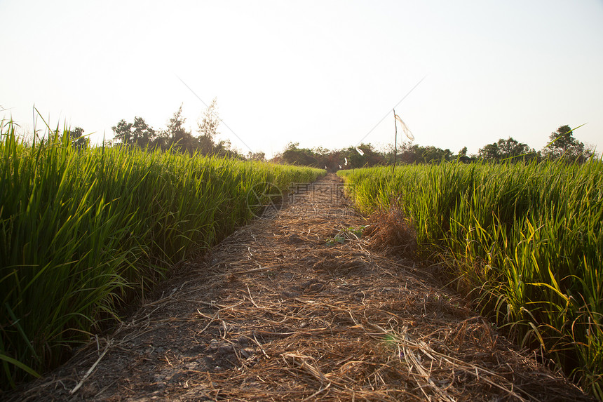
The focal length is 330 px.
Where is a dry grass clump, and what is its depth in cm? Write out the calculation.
Location: (391, 232)
Opposite edges: (370, 215), (415, 251)
Apparent span = √((415 − 370)² + (251 − 215)²) = 58 px
Real span ≈ 52.0 cm
Distance from the camera = focal length × real span ÷ apparent span = 330 × 52.0 ÷ 58 = 295.9 cm
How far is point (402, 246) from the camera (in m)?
2.92
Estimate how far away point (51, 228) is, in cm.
148.8
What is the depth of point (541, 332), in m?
1.64
